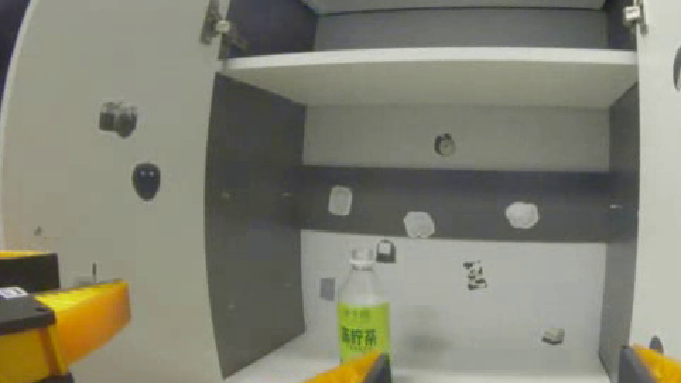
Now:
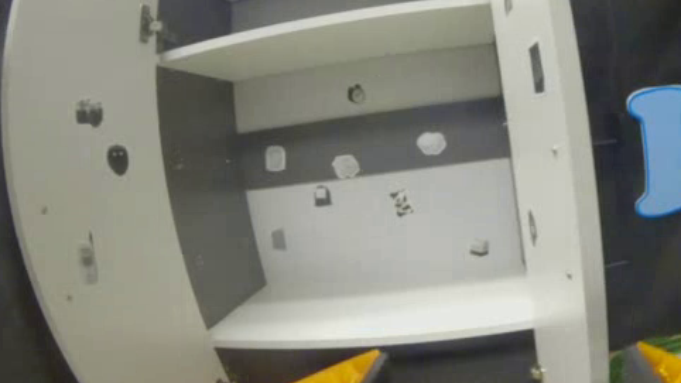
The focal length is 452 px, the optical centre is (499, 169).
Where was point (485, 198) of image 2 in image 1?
[570, 284]
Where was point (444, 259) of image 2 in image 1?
[511, 342]
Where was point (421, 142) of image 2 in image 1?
[511, 211]
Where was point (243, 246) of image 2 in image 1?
[286, 289]
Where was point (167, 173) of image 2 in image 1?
[208, 199]
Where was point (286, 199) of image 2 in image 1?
[343, 248]
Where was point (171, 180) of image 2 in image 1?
[211, 207]
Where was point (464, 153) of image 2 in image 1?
[556, 231]
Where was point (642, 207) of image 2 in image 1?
out of view
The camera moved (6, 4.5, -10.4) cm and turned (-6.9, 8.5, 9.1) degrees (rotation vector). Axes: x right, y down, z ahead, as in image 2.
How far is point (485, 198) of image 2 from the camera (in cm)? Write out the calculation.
Match in image 1: (570, 284)
Lens distortion: too large to triangulate
Depth ~ 83.2 cm
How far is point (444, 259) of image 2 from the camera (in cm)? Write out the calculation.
Match in image 1: (511, 342)
Lens distortion: too large to triangulate
Depth ~ 83.5 cm
